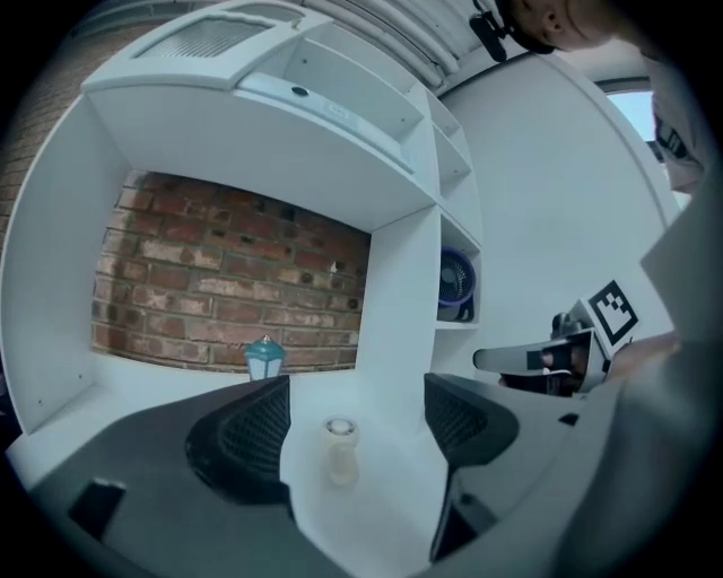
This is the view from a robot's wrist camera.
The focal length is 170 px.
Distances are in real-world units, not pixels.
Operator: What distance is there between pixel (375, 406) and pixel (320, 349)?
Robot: roughly 24 centimeters
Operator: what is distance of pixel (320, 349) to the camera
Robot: roughly 52 centimeters
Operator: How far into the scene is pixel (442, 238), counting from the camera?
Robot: roughly 46 centimeters
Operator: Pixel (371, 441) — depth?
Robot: roughly 29 centimeters
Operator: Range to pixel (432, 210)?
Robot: roughly 35 centimeters
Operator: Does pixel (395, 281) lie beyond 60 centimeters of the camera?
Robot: no
